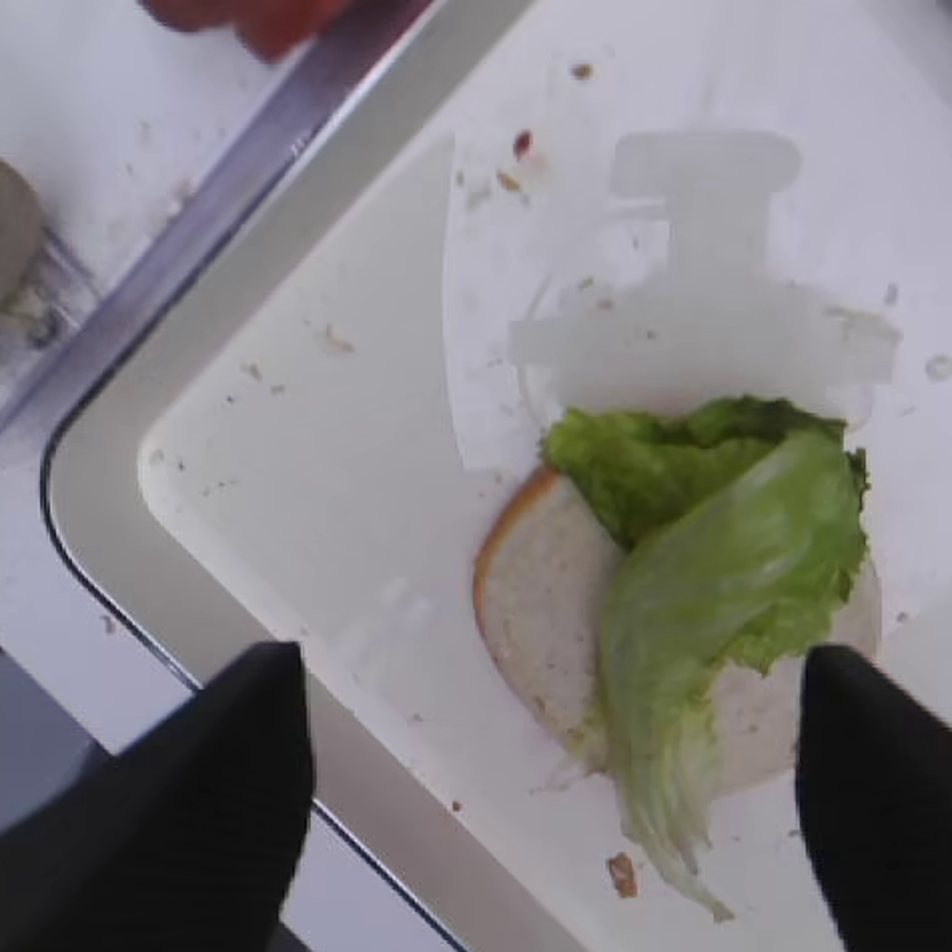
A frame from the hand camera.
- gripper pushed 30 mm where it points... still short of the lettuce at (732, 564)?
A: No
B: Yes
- B: Yes
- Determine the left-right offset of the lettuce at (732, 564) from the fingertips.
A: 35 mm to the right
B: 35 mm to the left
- A: 35 mm to the right
